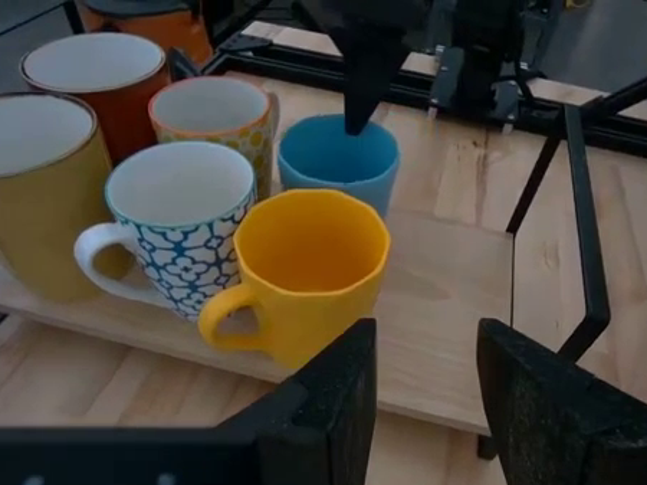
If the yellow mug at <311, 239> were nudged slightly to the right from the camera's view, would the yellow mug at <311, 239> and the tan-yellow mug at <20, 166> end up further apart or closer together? further apart
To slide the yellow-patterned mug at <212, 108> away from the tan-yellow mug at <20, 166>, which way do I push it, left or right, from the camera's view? right
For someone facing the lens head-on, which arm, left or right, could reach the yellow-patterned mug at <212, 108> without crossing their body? right
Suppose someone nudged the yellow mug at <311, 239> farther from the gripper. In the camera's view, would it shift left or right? left
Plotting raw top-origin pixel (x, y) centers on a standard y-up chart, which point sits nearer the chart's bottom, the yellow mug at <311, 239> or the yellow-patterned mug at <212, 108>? the yellow-patterned mug
